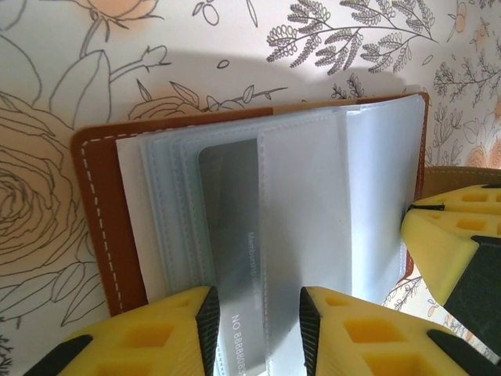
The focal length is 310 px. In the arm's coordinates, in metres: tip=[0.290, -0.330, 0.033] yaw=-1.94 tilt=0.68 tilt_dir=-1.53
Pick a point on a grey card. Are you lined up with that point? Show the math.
Grey card: pixel (231, 226)
Going straight down, the gripper lands at: (249, 293)
Offset right in the image ≈ -0.006 m
Offset up in the image ≈ 0.024 m
Image right, in the arm's axes = (cos(yaw), sin(yaw)) = (cos(-1.94), sin(-1.94)) = (-0.361, -0.933)
Image up, in the arm's axes = (-sin(yaw), cos(yaw)) = (0.933, -0.361)
Move = offset right · image right + offset up · image up = -0.006 · (-0.361, -0.933) + 0.024 · (0.933, -0.361) = (0.025, -0.003) m
Target = tip + move = (0.290, -0.330) + (0.025, -0.003) = (0.315, -0.333) m
Length of the move = √(0.025² + (-0.003)²) = 0.025 m
Lined up (within 0.02 m)? 0.025 ≥ 0.02, so no
